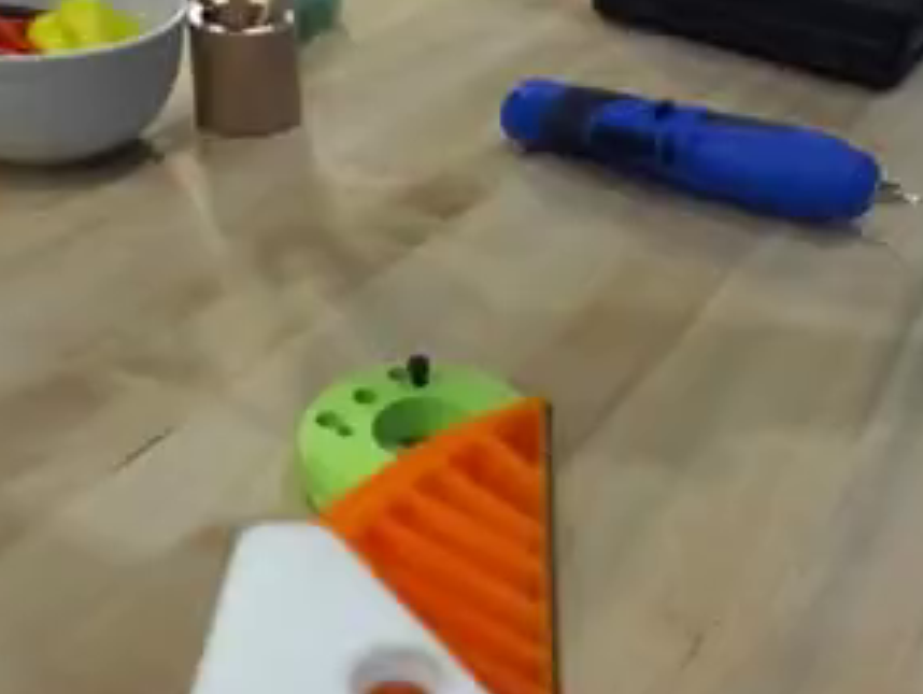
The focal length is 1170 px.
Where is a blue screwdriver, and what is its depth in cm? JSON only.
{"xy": [689, 150], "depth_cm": 61.0}
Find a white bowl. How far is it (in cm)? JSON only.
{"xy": [24, 72], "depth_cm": 53.8}
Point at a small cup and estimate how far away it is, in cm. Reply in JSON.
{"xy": [246, 69], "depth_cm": 62.8}
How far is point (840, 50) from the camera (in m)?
0.772
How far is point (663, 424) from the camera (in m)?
0.469
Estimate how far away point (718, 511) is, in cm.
42.9
